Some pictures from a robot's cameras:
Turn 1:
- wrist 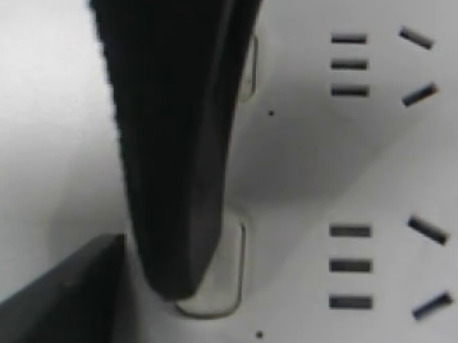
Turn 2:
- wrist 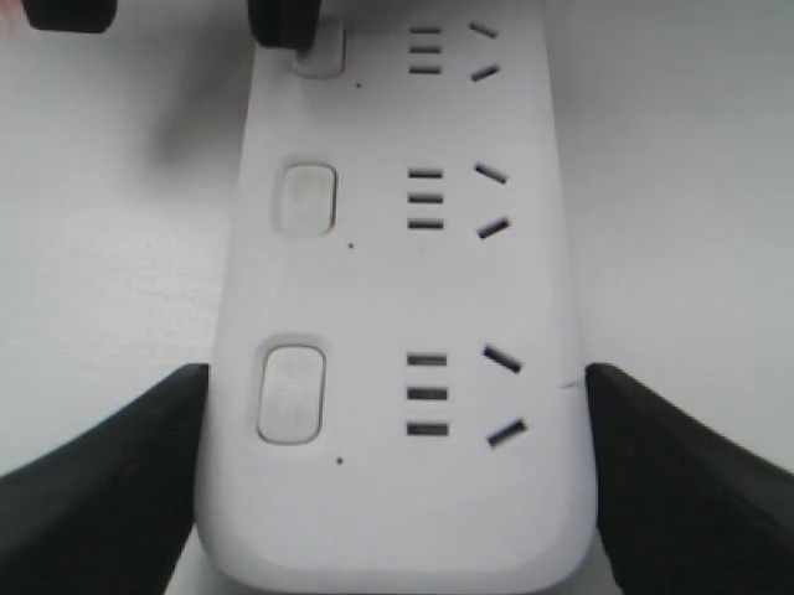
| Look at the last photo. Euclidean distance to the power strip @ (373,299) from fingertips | 0.027 metres |
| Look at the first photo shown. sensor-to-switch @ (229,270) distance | 0.110 metres |
